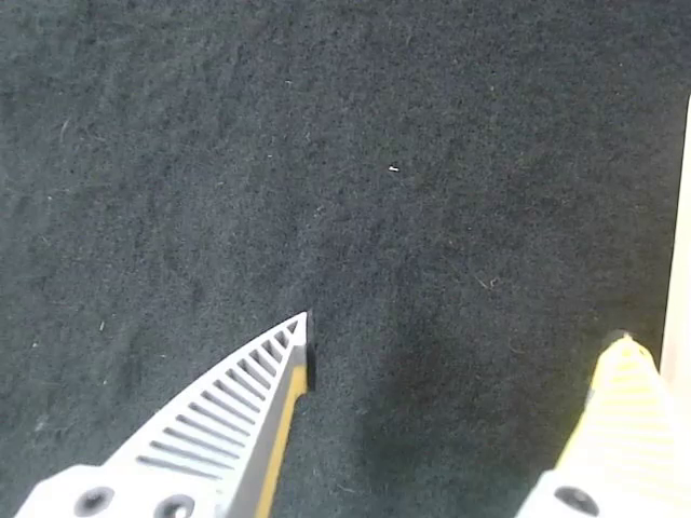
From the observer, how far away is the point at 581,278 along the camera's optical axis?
14.9cm

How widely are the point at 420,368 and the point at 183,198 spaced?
99mm

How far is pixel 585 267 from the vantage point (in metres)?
0.150

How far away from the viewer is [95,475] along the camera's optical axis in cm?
7.8

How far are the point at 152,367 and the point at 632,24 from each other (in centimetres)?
20.0

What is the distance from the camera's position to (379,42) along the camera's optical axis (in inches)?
7.14

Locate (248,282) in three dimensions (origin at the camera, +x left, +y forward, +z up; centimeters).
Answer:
(2.8, 16.2, -1.0)

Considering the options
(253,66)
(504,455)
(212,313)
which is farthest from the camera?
(253,66)

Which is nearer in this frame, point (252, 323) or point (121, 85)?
point (252, 323)

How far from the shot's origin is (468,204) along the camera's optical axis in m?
0.160

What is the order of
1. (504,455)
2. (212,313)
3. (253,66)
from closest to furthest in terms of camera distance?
(504,455) < (212,313) < (253,66)

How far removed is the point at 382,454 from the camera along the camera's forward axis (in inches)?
5.61

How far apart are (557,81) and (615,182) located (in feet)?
0.133

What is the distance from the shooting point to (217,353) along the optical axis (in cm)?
15.6

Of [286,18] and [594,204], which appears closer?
[594,204]

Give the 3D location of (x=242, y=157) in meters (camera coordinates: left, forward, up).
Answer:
(0.033, 0.175, 0.034)

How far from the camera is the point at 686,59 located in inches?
6.51

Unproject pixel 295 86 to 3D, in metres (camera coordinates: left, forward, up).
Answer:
(0.014, 0.181, 0.061)

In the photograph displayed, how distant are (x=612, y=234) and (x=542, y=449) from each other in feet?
0.223

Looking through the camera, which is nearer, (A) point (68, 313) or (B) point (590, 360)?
(B) point (590, 360)

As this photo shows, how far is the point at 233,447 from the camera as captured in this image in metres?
0.090

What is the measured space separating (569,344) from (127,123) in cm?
16.9

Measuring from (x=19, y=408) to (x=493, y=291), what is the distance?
6.15 inches
